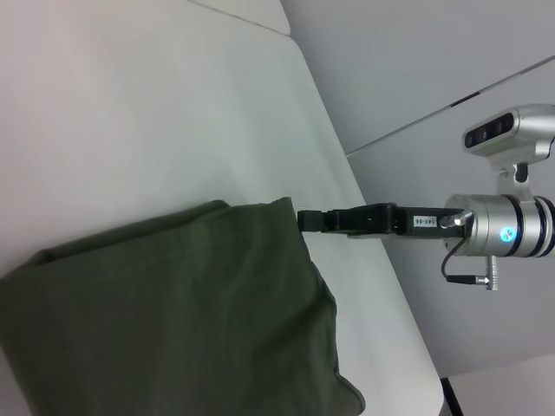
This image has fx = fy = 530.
Need depth of point (266,296) from the camera.
1. 0.835 m
2. 1.710 m
3. 0.408 m
4. 3.503 m
3.
i need the depth for point (425,80)
1. 0.419 m
2. 0.758 m
2.
Is point (125,120) nearer to the camera than point (187,74), or the other way round?
1. point (187,74)
2. point (125,120)
2.
Estimate depth: point (66,354).
1. 0.182 m
2. 0.265 m
2.
What's the depth to point (121,49)?
1. 0.774 m
2. 0.449 m
2.
If I'm looking through this camera, how far away is point (309,129)?
1. 0.247 m
2. 0.423 m
3. 0.725 m
4. 0.144 m
3.
what's the real distance point (309,129) to point (121,49)
1. 0.329 m
2. 0.196 m
1.
